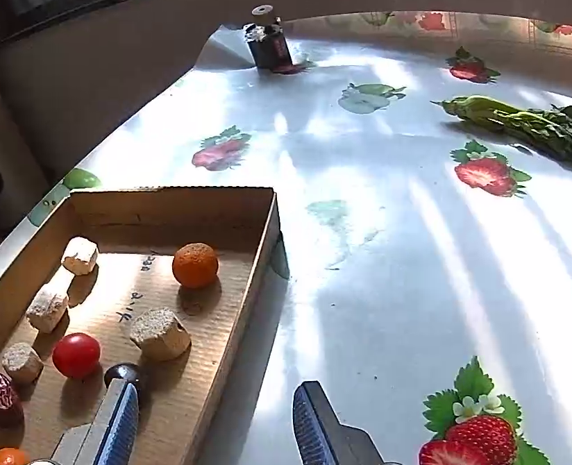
The spot at pixel (56, 320) is how far from the spot at pixel (511, 147) in inches?
17.1in.
Can you tell me which is farther away, the spot at pixel (375, 163) or the spot at pixel (280, 344)?
The spot at pixel (375, 163).
Which object lies further away from the lens, the spot at pixel (303, 1) or the spot at pixel (56, 320)?
The spot at pixel (303, 1).
